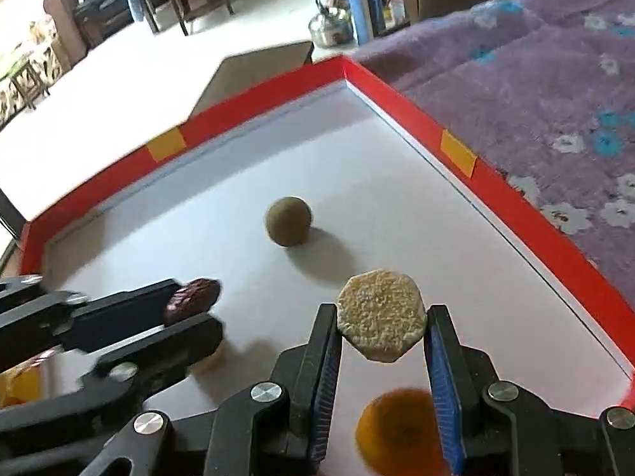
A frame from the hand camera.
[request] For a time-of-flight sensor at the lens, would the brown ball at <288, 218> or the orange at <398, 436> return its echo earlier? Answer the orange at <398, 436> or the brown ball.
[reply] the orange
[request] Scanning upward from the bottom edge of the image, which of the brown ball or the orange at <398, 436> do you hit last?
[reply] the brown ball
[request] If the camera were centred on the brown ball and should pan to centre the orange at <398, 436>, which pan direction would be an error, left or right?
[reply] left
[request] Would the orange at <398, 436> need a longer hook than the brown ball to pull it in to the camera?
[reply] no
